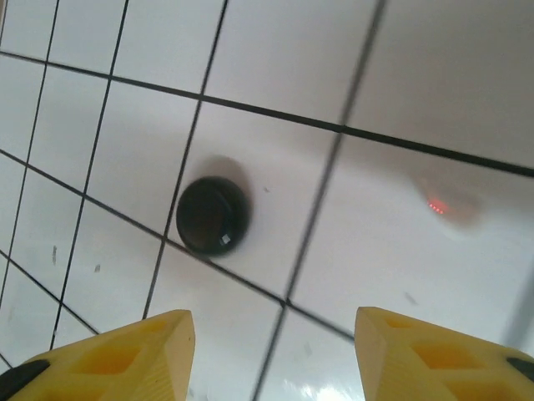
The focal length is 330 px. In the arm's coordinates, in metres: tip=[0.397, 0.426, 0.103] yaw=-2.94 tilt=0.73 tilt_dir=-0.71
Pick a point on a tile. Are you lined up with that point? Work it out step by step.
Tile: pixel (232, 317)
Going straight down, the gripper lands at: (354, 283)
Error right in the picture ≈ -0.077 m
Error up in the picture ≈ -0.025 m
Picture right, in the arm's axes = (cos(yaw), sin(yaw)) = (cos(-2.94), sin(-2.94)) = (-0.980, -0.200)
Picture up, in the arm's axes = (-sin(yaw), cos(yaw)) = (0.200, -0.980)
Move = error right · picture right + error up · picture up = -0.077 · (-0.980, -0.200) + (-0.025) · (0.200, -0.980) = (0.070, 0.040) m
New position = tip + move = (0.397, 0.426) + (0.070, 0.040) = (0.467, 0.466) m
Distance to move = √(0.070² + 0.040²) = 0.081 m
Lined up (within 0.02 m)? 0.081 ≥ 0.02, so no
